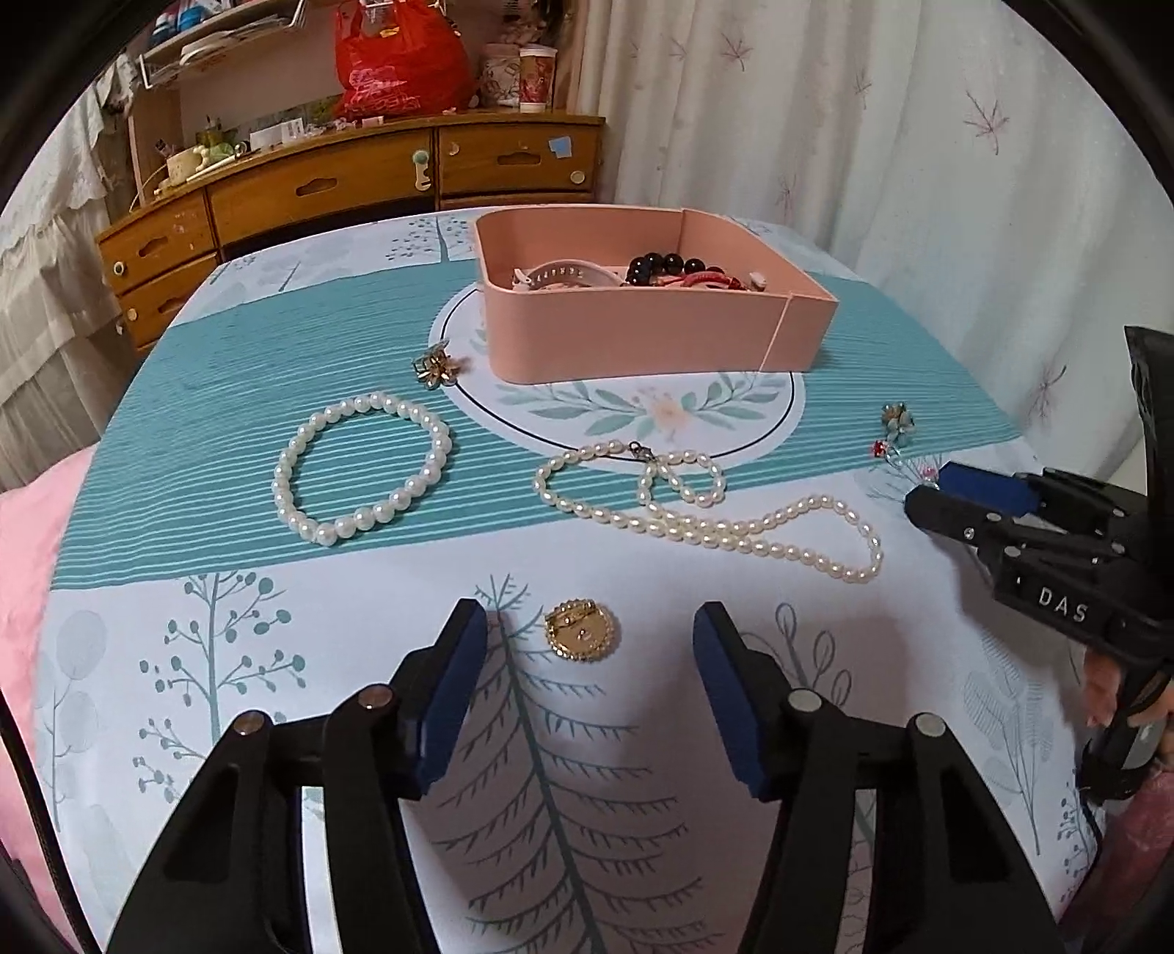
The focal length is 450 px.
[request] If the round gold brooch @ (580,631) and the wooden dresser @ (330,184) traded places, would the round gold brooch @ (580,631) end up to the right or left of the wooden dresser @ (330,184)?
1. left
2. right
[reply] 1.
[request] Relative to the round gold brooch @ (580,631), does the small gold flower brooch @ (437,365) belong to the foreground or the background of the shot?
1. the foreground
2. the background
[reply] 2.
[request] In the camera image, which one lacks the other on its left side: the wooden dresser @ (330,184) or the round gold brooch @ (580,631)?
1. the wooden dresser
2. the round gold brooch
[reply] 1.
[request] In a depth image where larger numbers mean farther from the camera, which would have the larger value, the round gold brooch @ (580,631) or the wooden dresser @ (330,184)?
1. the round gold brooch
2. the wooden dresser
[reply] 2.
